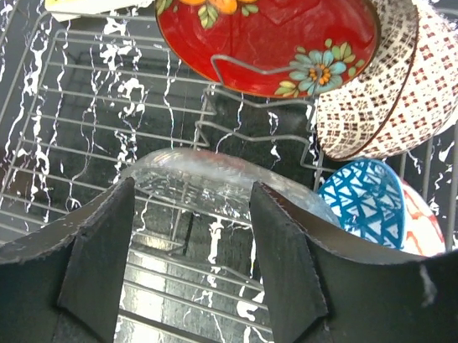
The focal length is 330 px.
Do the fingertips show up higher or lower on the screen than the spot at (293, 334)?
The fingertips are higher in the image.
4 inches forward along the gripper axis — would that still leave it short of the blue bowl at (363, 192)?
no
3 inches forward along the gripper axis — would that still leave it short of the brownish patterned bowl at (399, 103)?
no
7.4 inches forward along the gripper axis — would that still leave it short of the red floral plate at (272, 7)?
no
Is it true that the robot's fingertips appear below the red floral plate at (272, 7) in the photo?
Yes.
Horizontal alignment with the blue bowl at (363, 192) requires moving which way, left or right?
I'd say right.
